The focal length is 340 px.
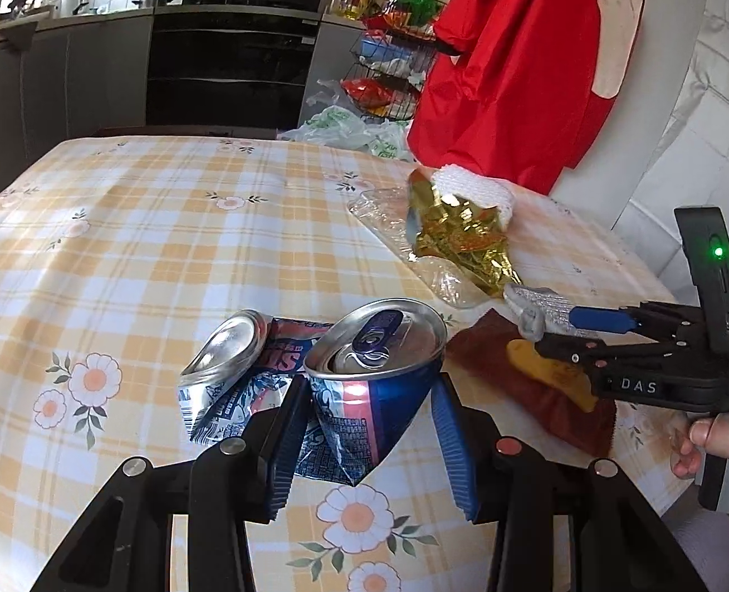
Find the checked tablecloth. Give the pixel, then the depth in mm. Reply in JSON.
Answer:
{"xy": [148, 257], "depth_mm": 243}

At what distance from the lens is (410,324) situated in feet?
0.427

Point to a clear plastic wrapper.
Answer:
(399, 224)

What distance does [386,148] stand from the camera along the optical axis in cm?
108.6

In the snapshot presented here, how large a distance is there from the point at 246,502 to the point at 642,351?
19.9 centimetres

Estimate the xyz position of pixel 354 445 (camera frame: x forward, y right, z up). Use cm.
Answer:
(10.8, -0.3, -5.0)

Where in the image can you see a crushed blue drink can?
(377,368)

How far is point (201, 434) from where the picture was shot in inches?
5.25

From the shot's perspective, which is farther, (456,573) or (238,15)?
(238,15)

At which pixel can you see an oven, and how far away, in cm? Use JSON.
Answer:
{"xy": [232, 68], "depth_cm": 141.7}

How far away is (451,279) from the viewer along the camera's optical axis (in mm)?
290

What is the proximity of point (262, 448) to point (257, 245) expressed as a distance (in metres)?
0.238

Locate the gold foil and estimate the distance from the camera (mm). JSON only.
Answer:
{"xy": [460, 240], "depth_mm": 305}

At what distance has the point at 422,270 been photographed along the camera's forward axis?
0.309 meters

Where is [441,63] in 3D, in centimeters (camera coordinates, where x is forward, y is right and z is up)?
(66.6, 18.2, 55.3)

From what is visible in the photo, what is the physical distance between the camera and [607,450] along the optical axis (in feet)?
0.583

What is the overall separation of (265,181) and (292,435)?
0.353 meters

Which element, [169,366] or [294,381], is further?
[169,366]

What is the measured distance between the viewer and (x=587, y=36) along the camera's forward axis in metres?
0.378

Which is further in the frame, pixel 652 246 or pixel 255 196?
pixel 652 246

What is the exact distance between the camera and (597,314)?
225mm

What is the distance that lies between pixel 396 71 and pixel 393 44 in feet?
0.395
